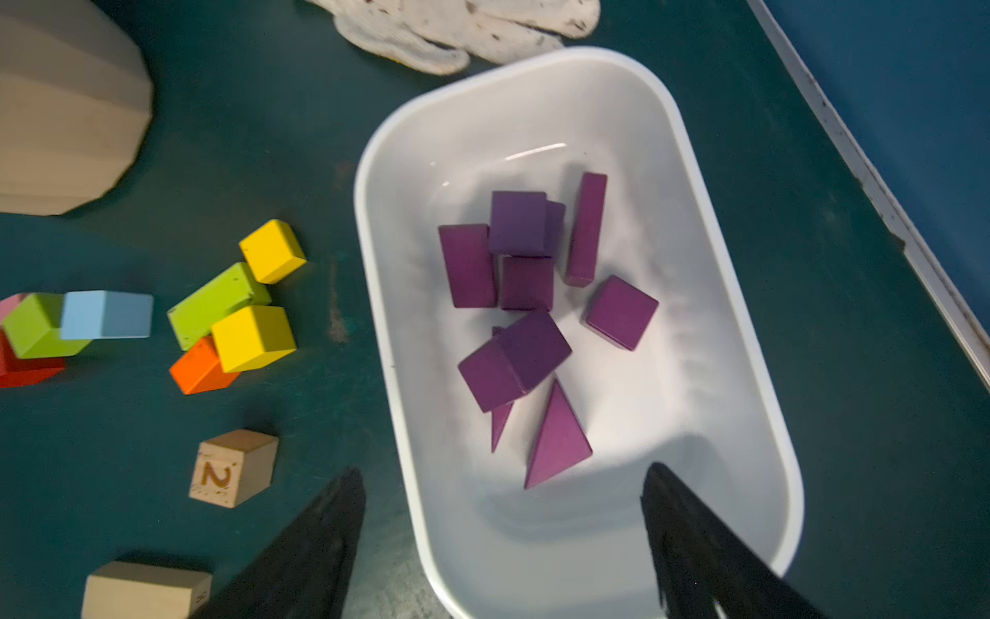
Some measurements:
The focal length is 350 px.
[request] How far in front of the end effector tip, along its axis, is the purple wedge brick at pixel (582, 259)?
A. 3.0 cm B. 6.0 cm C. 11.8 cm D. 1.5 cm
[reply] C
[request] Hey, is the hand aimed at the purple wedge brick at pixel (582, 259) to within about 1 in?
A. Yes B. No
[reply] B
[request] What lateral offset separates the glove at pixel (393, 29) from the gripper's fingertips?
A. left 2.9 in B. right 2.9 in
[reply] A
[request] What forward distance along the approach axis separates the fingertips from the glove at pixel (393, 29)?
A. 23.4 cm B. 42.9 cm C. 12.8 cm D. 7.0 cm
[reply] A
